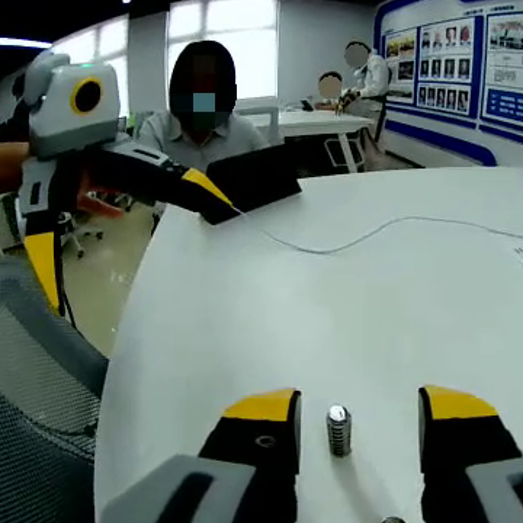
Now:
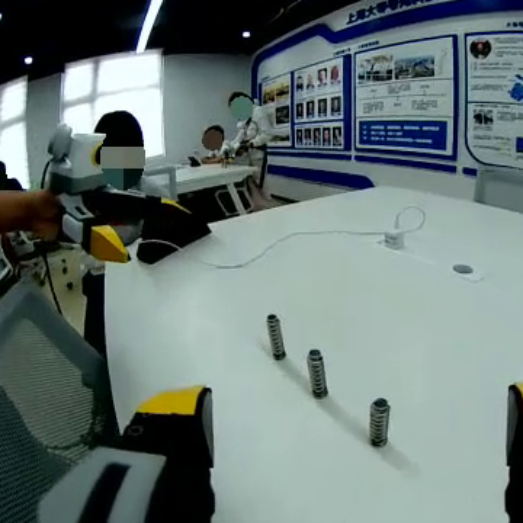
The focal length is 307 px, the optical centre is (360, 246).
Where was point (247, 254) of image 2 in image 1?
[340, 236]
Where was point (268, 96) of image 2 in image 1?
[391, 49]
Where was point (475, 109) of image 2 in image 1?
out of view
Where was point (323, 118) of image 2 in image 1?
[449, 79]
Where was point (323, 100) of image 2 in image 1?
[450, 61]
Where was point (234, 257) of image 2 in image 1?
[325, 239]
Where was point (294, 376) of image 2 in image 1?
[354, 498]
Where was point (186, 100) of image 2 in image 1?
[303, 45]
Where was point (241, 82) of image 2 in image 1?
[364, 32]
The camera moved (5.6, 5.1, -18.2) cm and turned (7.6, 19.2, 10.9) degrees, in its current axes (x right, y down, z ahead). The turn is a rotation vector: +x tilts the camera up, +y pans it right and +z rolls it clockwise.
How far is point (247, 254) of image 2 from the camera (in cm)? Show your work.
Match in image 1: (340, 236)
Lens distortion: too large to triangulate
Depth by eye ≈ 63.7 cm
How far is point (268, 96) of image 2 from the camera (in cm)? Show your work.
Match in image 1: (391, 49)
Lens distortion: too large to triangulate
Depth by eye ≈ 400.5 cm
